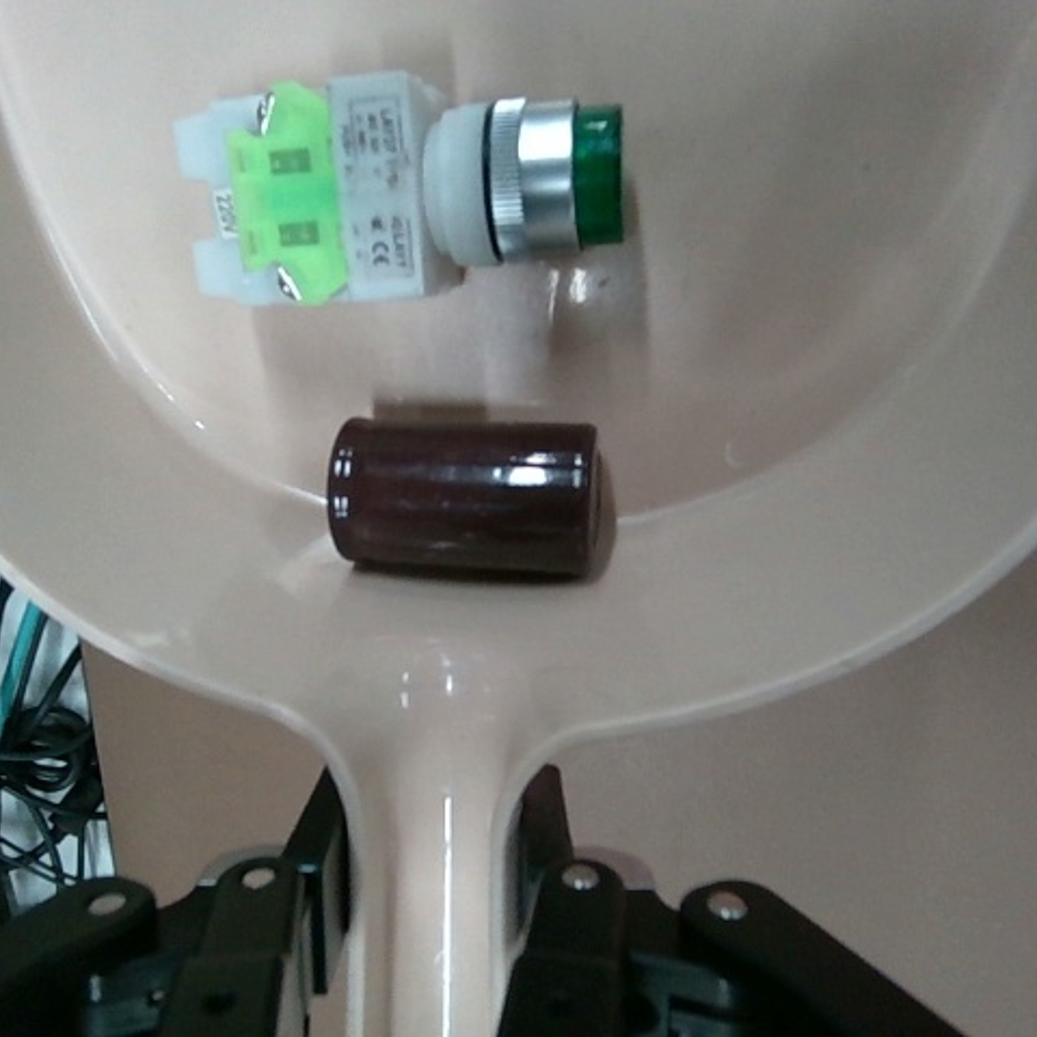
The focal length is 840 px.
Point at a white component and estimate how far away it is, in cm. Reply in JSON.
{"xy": [456, 193], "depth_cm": 16.0}
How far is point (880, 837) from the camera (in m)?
0.42
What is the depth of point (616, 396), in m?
0.18
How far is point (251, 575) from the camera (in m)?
0.17
